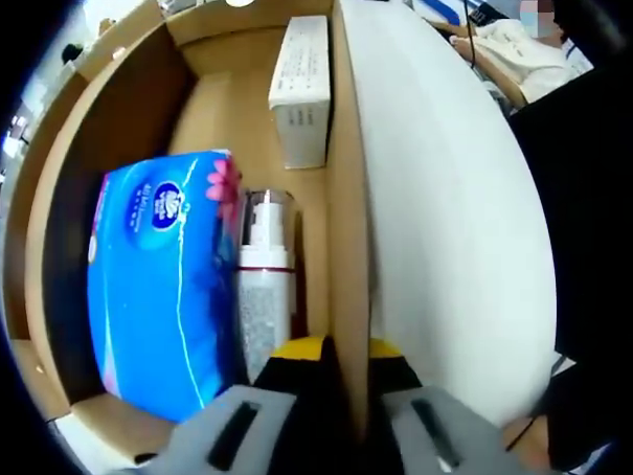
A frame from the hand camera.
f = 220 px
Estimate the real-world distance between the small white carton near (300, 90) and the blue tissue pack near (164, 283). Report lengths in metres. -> 0.104m
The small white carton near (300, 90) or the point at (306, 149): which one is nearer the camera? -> the small white carton near (300, 90)
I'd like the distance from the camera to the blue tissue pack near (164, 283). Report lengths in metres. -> 0.073m
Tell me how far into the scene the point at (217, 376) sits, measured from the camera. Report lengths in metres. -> 0.072m
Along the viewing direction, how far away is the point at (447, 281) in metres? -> 0.136m
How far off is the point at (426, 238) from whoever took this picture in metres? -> 0.142m
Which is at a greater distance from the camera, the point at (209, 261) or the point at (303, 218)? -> the point at (303, 218)
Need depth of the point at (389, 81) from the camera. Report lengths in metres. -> 0.175m
